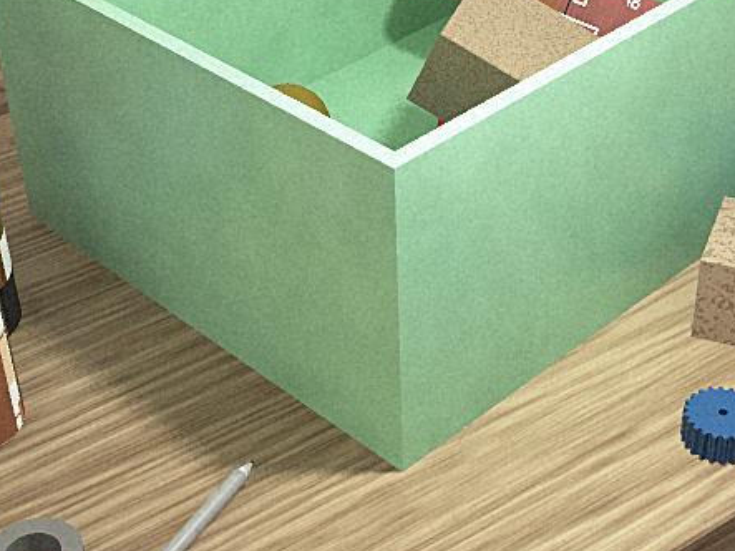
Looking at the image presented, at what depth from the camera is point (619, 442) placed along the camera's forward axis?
0.946m

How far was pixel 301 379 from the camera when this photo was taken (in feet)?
3.194

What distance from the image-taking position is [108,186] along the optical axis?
3.448 feet

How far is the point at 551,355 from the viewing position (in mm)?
1002

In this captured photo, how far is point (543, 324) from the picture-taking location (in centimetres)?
97.7

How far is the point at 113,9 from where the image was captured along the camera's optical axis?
0.956 meters

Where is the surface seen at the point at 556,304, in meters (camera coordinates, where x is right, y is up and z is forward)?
(0.121, -0.019, 0.978)

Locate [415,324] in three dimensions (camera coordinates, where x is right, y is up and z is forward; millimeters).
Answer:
(28, -28, 874)

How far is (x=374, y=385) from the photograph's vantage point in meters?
0.912

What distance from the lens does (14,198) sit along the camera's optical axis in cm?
118.8

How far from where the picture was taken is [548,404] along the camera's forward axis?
3.204 ft
